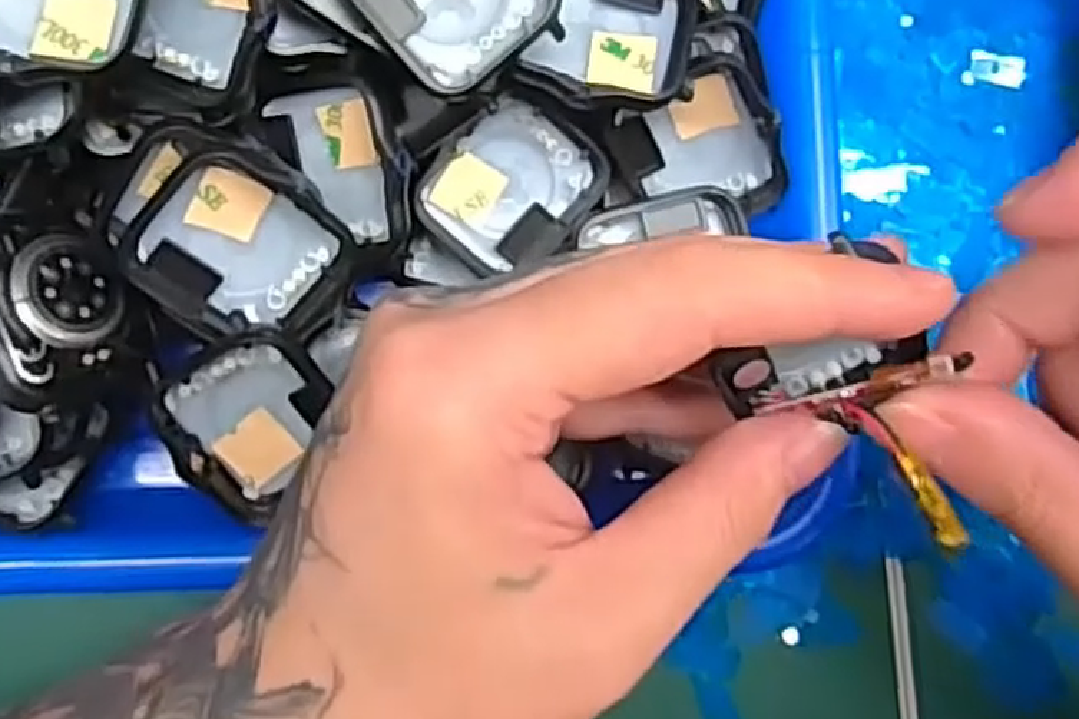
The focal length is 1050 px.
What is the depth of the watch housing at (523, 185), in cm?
26.1
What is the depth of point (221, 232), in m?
0.227
